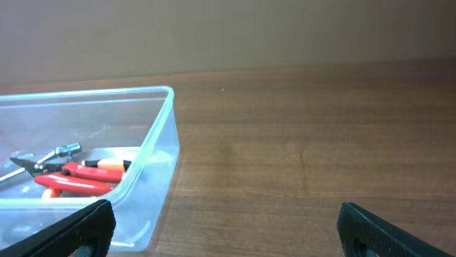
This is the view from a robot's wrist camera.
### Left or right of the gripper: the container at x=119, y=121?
left

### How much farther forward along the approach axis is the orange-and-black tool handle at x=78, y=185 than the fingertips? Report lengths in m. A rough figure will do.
0.14 m

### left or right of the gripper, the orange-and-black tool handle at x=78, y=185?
left

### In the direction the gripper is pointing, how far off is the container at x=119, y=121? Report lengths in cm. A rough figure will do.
24 cm

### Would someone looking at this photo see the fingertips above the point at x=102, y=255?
yes

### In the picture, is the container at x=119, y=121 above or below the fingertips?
above

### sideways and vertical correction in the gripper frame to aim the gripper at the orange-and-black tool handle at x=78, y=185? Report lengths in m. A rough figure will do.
left 0.17 m, down 0.10 m

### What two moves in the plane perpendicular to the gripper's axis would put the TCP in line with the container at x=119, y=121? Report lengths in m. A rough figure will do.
left 0.16 m, down 0.06 m

